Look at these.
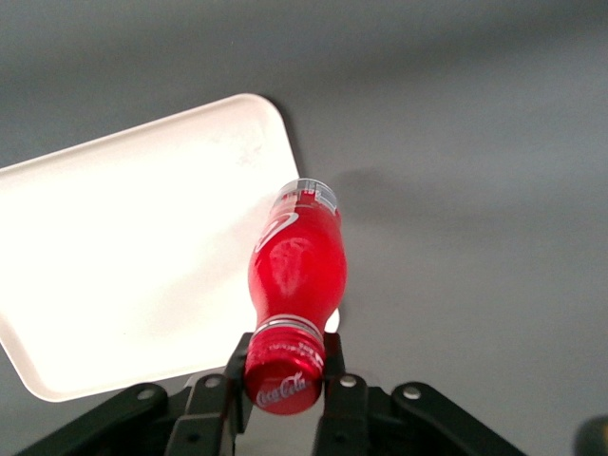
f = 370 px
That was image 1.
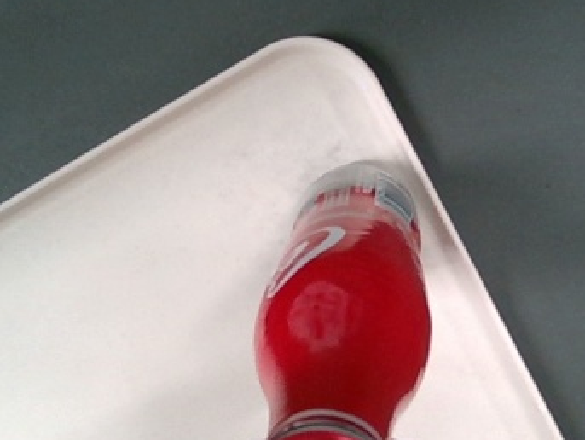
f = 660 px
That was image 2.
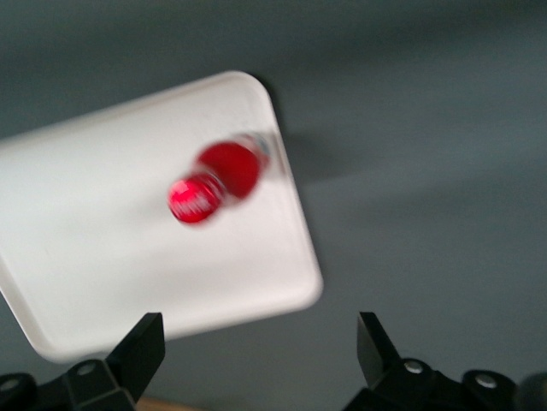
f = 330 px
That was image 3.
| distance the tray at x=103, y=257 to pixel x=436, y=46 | 16.4 in |
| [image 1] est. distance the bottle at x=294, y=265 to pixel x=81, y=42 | 12.7 in |
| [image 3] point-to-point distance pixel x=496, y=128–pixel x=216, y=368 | 16.7 in |
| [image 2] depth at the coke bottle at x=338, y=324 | 6.1 in |
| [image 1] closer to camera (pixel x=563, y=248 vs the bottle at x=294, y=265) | the bottle at x=294, y=265 |
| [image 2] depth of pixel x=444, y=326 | 11.6 in |
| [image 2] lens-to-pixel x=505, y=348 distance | 11.5 in |
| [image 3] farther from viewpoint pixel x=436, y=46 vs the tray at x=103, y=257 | the tray at x=103, y=257 |
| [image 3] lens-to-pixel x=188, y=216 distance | 8.6 in |
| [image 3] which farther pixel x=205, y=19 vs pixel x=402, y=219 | pixel x=402, y=219 |
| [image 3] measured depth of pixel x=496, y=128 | 12.9 in |
